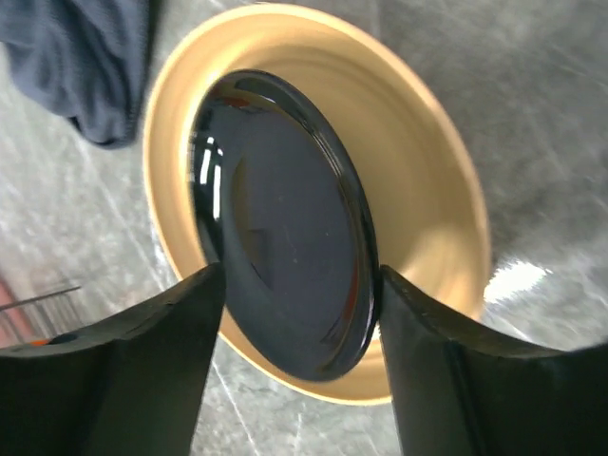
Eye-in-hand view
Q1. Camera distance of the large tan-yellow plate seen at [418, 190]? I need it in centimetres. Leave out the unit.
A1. 15.9

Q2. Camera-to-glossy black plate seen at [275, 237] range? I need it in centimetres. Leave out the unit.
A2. 16.6

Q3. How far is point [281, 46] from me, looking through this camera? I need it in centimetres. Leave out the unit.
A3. 16.4

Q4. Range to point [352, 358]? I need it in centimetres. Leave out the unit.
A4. 15.1

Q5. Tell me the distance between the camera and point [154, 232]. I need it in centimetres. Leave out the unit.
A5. 30.3

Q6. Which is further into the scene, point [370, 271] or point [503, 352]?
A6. point [370, 271]

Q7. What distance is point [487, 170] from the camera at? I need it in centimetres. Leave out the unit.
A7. 14.5

